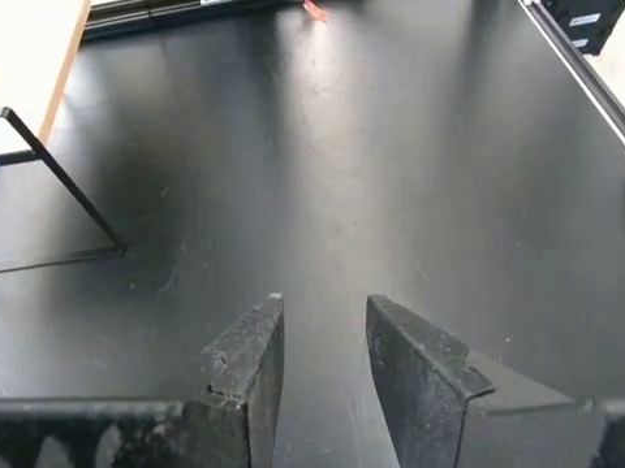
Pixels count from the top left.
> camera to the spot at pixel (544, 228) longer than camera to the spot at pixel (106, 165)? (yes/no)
No.
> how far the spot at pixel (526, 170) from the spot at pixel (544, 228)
6.8 cm.
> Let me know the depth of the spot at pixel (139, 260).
41.0 cm.
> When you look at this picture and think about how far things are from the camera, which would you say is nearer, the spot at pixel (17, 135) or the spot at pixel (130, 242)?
The spot at pixel (17, 135).
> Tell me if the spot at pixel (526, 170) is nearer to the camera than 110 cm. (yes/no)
Yes.
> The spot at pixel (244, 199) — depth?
44.0 cm.
